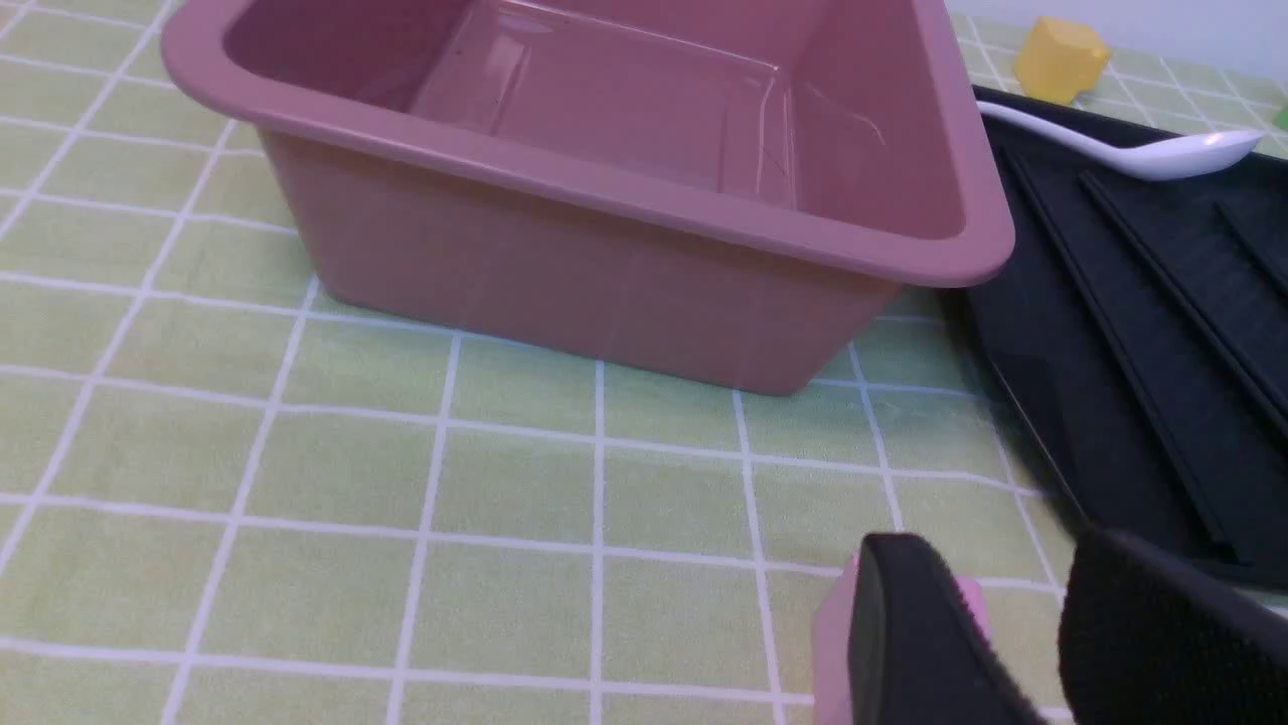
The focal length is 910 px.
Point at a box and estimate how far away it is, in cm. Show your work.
Position in the image: (562, 263)
Edges: (285, 197), (1004, 197)
Span in the image = 1004 - 285 = 719 px
Physical span ≈ 20.2 cm
Distance from the camera = focal length * physical span / span in the image = 910 * 20.2 / 719 = 25.6 cm
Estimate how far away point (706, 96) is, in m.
0.445
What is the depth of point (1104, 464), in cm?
32.2
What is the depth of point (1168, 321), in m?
0.395
